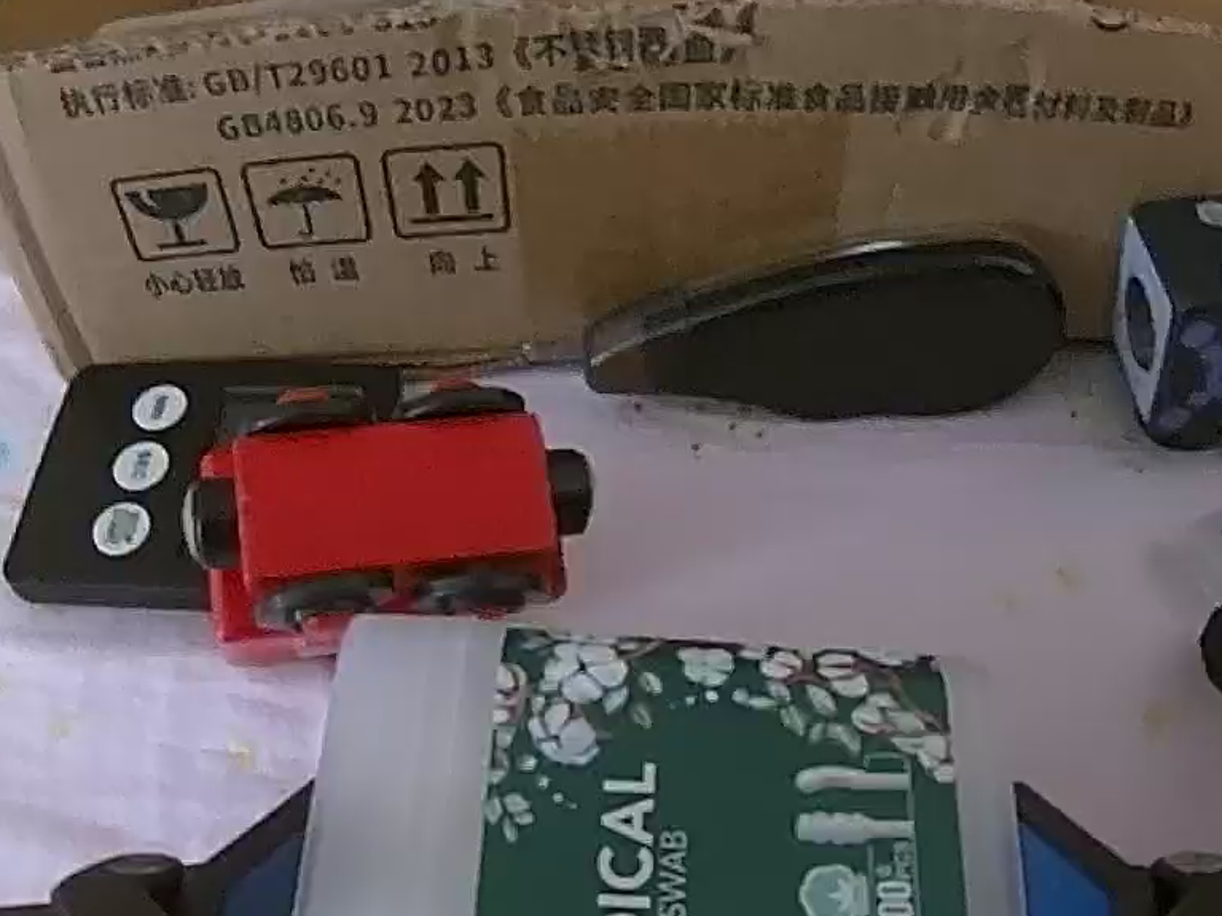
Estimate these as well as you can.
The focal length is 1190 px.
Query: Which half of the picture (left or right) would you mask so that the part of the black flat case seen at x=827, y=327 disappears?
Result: right
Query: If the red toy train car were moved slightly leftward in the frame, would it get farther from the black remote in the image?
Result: no
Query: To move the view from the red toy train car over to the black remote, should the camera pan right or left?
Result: left
